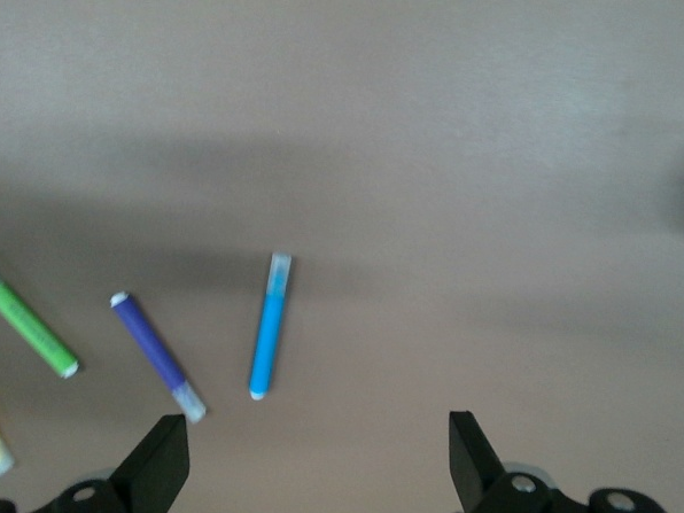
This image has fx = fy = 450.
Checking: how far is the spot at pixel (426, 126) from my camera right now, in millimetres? ~332 millimetres
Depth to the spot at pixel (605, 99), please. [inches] ~12.6 inches
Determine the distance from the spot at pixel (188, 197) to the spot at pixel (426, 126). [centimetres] ~19.4 centimetres
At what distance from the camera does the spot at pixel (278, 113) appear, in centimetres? ~33.5 centimetres
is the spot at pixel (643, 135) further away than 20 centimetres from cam yes
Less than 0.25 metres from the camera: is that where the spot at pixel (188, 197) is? no
